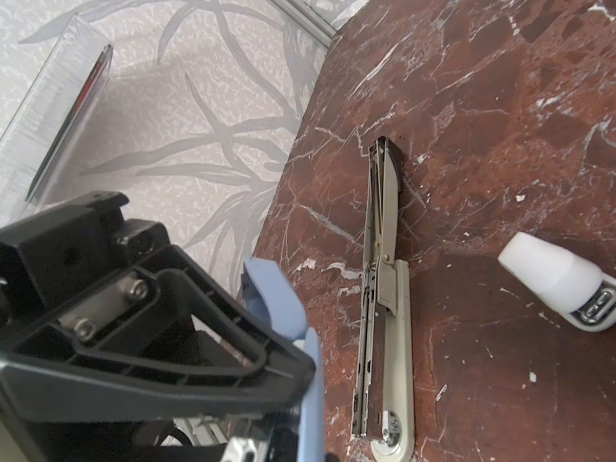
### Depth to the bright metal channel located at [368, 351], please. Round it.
about 28 centimetres

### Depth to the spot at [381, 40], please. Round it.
about 57 centimetres

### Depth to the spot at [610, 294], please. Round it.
about 18 centimetres

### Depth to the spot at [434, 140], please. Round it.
about 36 centimetres

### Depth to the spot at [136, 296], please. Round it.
about 12 centimetres

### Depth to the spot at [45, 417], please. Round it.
about 9 centimetres

